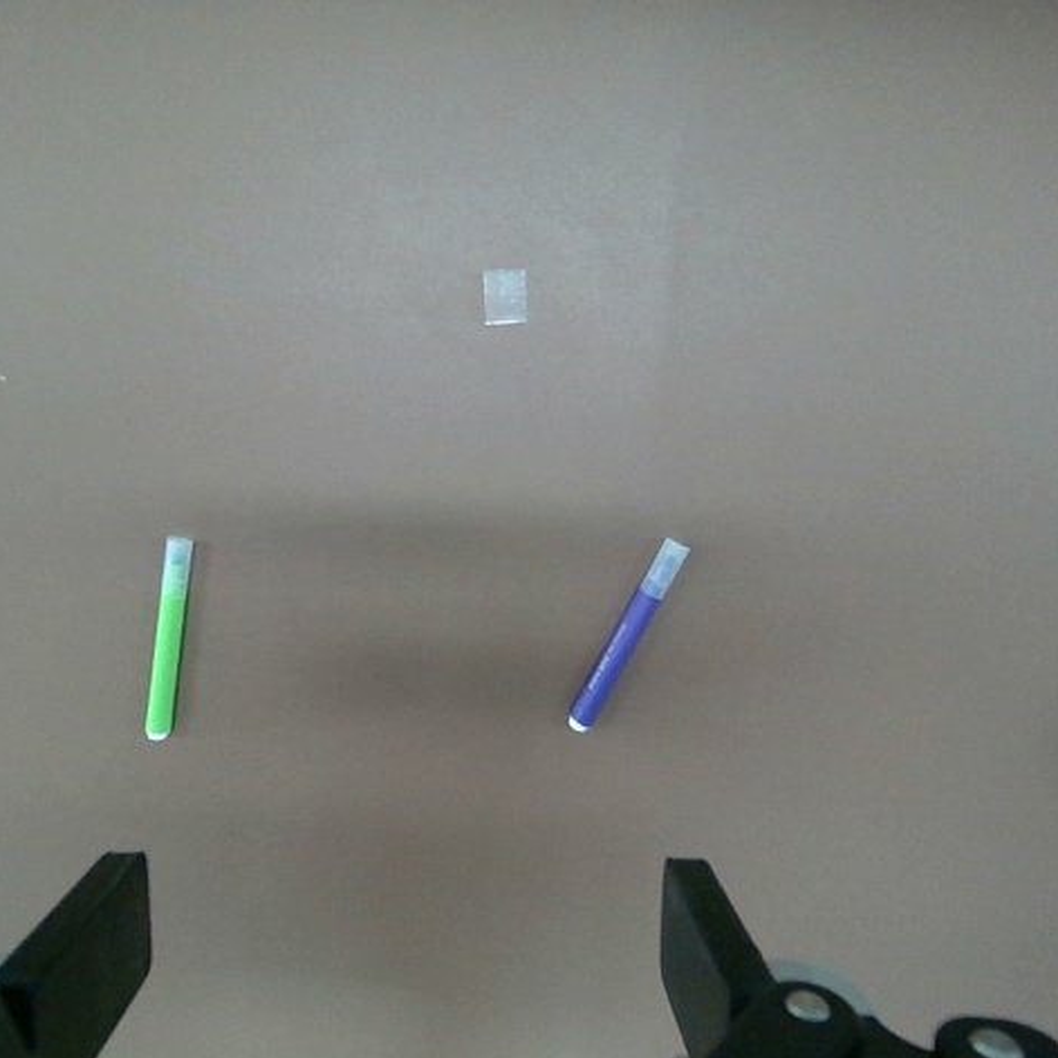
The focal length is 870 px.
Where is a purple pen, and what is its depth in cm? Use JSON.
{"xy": [664, 570], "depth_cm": 53.6}
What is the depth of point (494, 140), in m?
0.486
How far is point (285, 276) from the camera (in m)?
0.510
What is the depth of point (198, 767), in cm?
58.7
